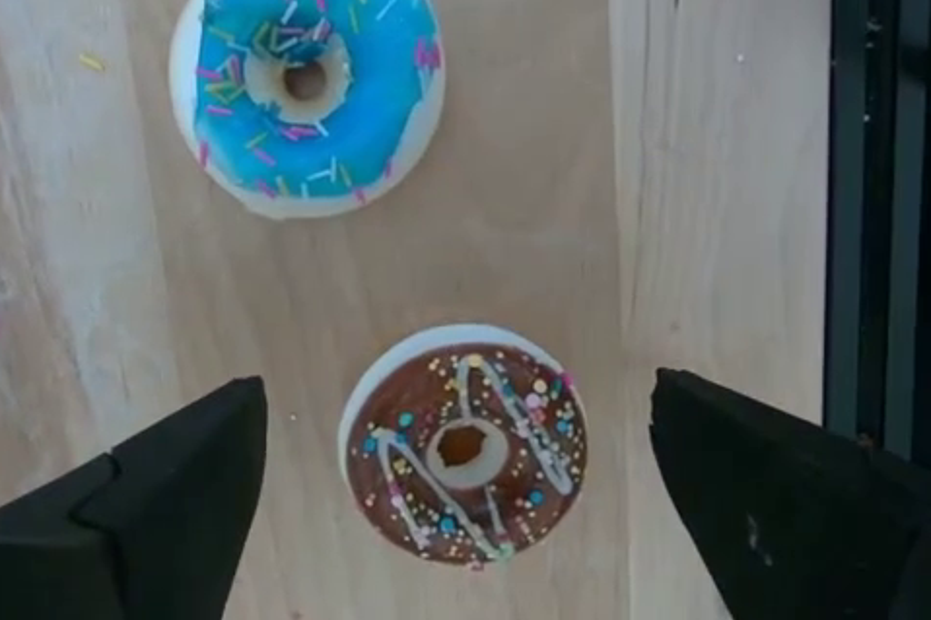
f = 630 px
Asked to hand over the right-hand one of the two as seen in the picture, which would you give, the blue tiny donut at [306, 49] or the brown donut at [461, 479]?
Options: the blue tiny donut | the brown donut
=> the brown donut
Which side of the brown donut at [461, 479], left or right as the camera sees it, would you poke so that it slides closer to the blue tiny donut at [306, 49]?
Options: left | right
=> right
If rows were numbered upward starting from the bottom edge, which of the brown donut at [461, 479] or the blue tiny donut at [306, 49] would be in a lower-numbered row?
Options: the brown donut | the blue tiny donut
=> the brown donut
